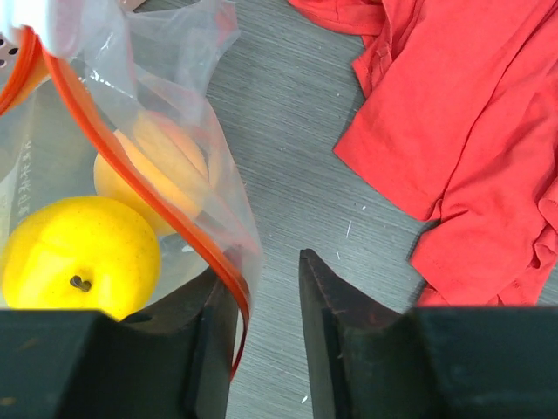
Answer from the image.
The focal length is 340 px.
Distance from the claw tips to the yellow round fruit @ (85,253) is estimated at 9.4 cm.
